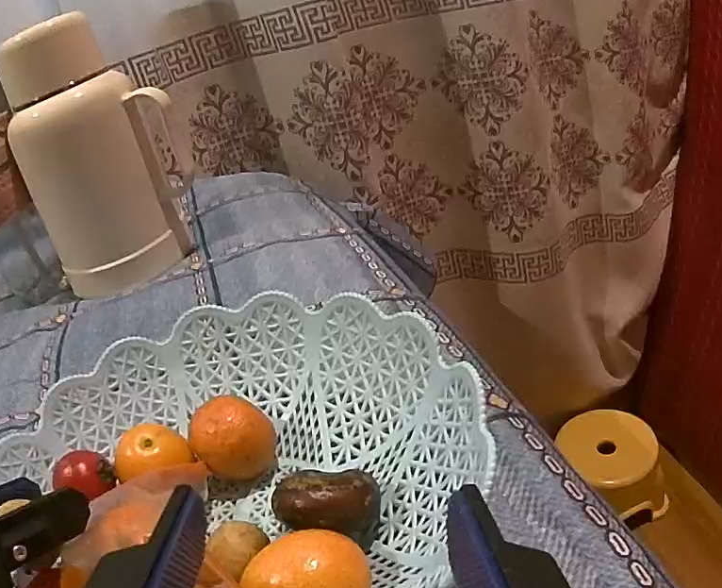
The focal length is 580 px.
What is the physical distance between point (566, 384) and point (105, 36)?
90.9cm

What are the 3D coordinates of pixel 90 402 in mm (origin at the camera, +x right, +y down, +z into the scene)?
(-134, 52, 262)

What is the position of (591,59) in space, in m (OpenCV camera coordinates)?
(0.340, -0.349, 0.760)

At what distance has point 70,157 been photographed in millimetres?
421

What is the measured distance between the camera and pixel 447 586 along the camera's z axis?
12.9 cm

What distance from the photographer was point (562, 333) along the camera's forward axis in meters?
0.92

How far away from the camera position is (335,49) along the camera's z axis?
61.5 cm

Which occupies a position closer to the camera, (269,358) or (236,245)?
(269,358)

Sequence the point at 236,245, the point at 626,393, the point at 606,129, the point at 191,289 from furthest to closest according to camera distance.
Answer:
the point at 626,393
the point at 606,129
the point at 236,245
the point at 191,289

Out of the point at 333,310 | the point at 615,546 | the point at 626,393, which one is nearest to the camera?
the point at 615,546

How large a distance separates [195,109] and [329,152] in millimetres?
178

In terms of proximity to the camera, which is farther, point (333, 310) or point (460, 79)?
point (460, 79)

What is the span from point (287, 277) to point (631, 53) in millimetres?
692

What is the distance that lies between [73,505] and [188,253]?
0.36 metres

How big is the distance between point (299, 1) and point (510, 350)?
0.62m

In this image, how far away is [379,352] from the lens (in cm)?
25.2

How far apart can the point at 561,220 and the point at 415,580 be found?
2.456 feet

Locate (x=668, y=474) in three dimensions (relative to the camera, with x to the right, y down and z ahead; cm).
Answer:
(62.0, 34.0, 99.9)

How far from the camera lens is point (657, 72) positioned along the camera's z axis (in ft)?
2.69

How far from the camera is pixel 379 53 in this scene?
28.50 inches

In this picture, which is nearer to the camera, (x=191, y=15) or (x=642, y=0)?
(x=191, y=15)

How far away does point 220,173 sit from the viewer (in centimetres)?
72.8

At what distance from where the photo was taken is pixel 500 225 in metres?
0.81
